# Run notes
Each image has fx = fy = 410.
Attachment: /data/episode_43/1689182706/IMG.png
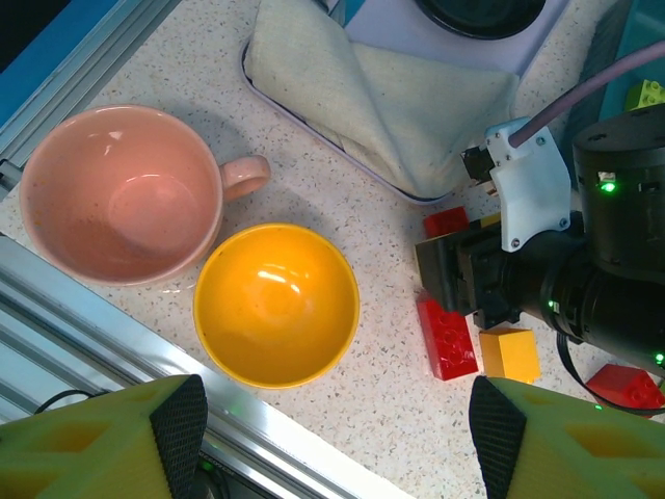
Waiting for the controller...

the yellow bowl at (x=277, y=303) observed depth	12.4 inches
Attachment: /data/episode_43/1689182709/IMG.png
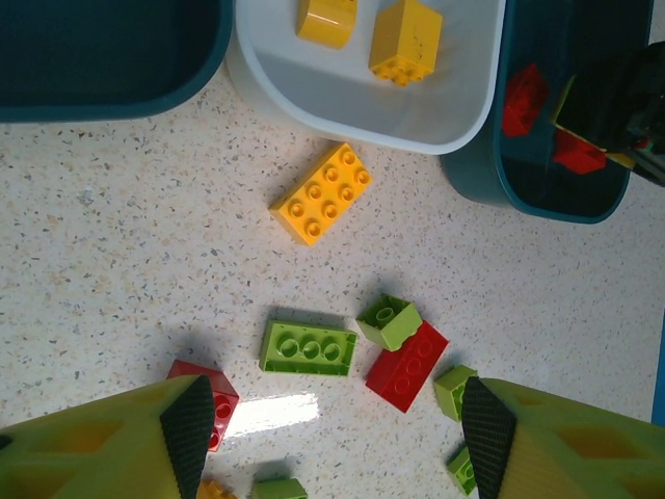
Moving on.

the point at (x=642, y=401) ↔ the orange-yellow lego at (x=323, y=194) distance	21.0 inches
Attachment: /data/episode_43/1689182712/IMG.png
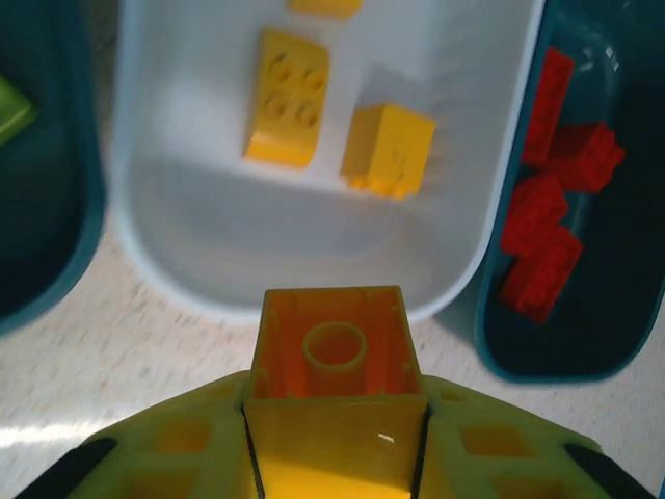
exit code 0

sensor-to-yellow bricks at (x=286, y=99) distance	7.3 inches
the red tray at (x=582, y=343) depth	11.1 inches
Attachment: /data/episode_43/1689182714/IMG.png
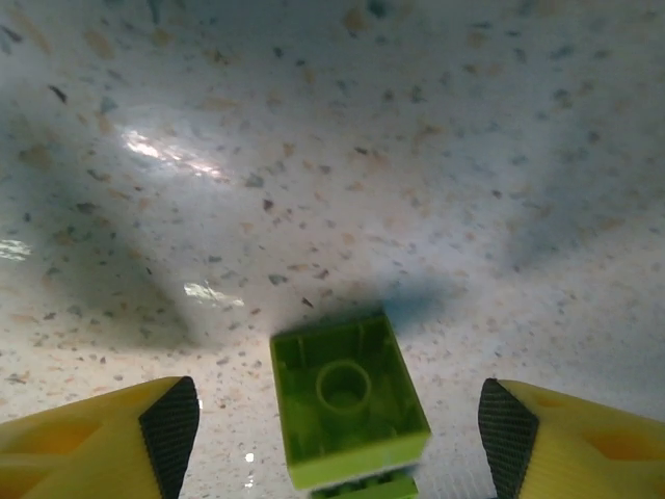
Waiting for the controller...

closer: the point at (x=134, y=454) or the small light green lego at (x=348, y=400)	the point at (x=134, y=454)
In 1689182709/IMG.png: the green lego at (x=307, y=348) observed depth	10.7 inches
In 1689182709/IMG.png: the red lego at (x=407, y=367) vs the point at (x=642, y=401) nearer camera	the red lego at (x=407, y=367)
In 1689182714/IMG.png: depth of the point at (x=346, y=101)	2.4 inches
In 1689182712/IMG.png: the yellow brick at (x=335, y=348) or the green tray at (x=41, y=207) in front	the yellow brick
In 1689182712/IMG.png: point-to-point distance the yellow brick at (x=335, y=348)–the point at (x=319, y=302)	0.4 inches
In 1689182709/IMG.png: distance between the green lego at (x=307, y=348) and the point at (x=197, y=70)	7.1 inches
